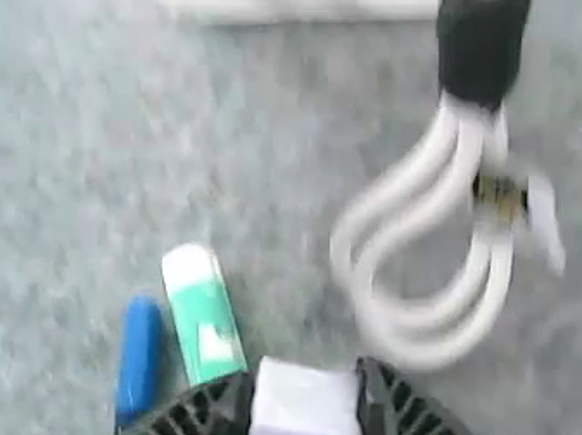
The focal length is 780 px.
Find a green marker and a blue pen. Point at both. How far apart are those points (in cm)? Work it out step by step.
Green marker: at (202, 318), depth ≈ 25.8 cm
Blue pen: at (142, 344), depth ≈ 26.3 cm
Difference across the image ≈ 2.3 cm
Depth difference = 26.3 − 25.8 = 0.5 cm
Straight-line distance = √(difference across the image² + depth difference²) = √(2.3² + 0.5²) = 2.4 cm
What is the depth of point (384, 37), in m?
0.327
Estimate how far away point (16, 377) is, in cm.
27.2
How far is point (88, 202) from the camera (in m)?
0.304
